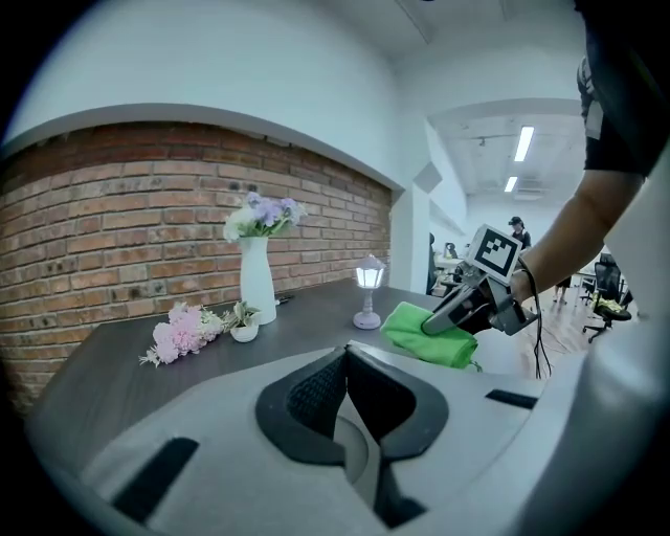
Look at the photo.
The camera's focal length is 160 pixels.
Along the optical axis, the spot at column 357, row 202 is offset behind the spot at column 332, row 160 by 17.4 centimeters.
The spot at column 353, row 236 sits 96.6 centimeters from the camera.
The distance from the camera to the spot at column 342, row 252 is 91.9 centimeters.
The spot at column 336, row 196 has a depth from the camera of 84.1 centimeters.
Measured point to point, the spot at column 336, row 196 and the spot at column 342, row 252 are 32.5 centimeters apart.
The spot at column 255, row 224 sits 35.1 centimeters from the camera.
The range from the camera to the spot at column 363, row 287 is 38.9 centimeters.
